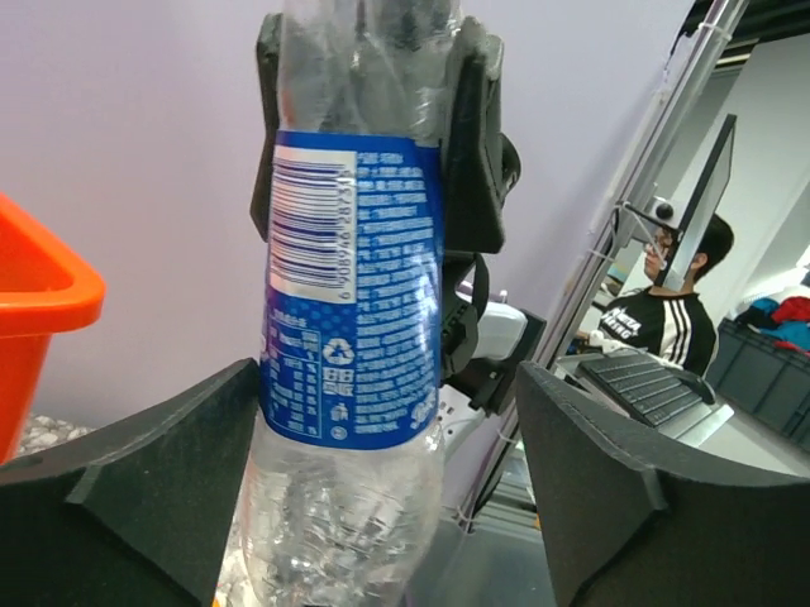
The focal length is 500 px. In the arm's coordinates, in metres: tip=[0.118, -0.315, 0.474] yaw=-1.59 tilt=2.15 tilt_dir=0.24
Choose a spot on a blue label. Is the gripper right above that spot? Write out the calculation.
Blue label: pixel (352, 315)
Where the gripper would land: (386, 372)
Offset right in the picture ≈ -0.015 m
Offset up in the picture ≈ -0.032 m (as if seen from straight overhead; perspective puts the point's pixel above the landing spot)
Picture right, in the arm's axes = (cos(yaw), sin(yaw)) = (cos(-1.59), sin(-1.59)) = (-0.019, -1.000)
Picture up, in the arm's axes = (-sin(yaw), cos(yaw)) = (1.000, -0.019)
Move = offset right × picture right + offset up × picture up = -0.015 × (-0.019, -1.000) + (-0.032) × (1.000, -0.019) = (-0.032, 0.016) m
Target = tip + move = (0.118, -0.315) + (-0.032, 0.016) = (0.086, -0.299) m
Length of the move = √((-0.032)² + 0.016²) = 0.036 m
Lined up (within 0.02 m)? 0.036 ≥ 0.02, so no
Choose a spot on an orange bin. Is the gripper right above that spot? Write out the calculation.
Orange bin: pixel (52, 294)
Where the gripper would land: (386, 372)
Offset right in the picture ≈ -0.180 m
Offset up in the picture ≈ 0.134 m
Picture right, in the arm's axes = (cos(yaw), sin(yaw)) = (cos(-1.59), sin(-1.59)) = (-0.019, -1.000)
Picture up, in the arm's axes = (-sin(yaw), cos(yaw)) = (1.000, -0.019)
Move = offset right × picture right + offset up × picture up = -0.180 × (-0.019, -1.000) + 0.134 × (1.000, -0.019) = (0.137, 0.177) m
Target = tip + move = (0.118, -0.315) + (0.137, 0.177) = (0.255, -0.138) m
Length of the move = √(0.137² + 0.177²) = 0.224 m
Lined up (within 0.02 m)? 0.224 ≥ 0.02, so no
